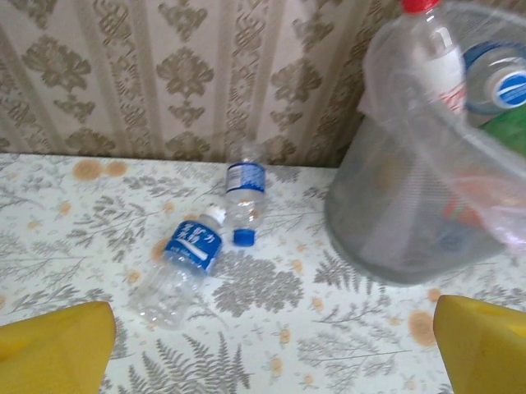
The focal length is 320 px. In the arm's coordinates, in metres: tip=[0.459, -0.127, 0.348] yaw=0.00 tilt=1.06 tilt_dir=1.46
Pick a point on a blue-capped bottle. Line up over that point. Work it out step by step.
Blue-capped bottle: at (245, 193)
Spot straight below the gripper: (216, 388)
Error right in the image ≈ 0.019 m
Error up in the image ≈ 0.229 m
Image right, in the arm's axes = (cos(yaw), sin(yaw)) = (cos(0.00), sin(0.00)) = (1.000, 0.000)
Image up, in the arm's axes = (-sin(yaw), cos(yaw)) = (0.000, 1.000)
Move = error right × image right + error up × image up = 0.019 × (1.000, 0.000) + 0.229 × (0.000, 1.000) = (0.019, 0.229) m
Goal = tip + move = (0.459, -0.127) + (0.019, 0.229) = (0.478, 0.102) m
Length of the move = √(0.019² + 0.229²) = 0.230 m
Lined up to begin with (within 0.02 m)? 0.230 ≥ 0.02, so no
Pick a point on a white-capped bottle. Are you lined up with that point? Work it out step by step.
White-capped bottle: at (185, 255)
Spot straight below the gripper: (216, 388)
Error right in the image ≈ -0.049 m
Error up in the image ≈ 0.130 m
Image right, in the arm's axes = (cos(yaw), sin(yaw)) = (cos(0.00), sin(0.00)) = (1.000, 0.000)
Image up, in the arm's axes = (-sin(yaw), cos(yaw)) = (0.000, 1.000)
Move = error right × image right + error up × image up = -0.049 × (1.000, 0.000) + 0.130 × (0.000, 1.000) = (-0.049, 0.130) m
Goal = tip + move = (0.459, -0.127) + (-0.049, 0.130) = (0.410, 0.003) m
Length of the move = √((-0.049)² + 0.130²) = 0.139 m
Lined up (within 0.02 m)? 0.139 ≥ 0.02, so no
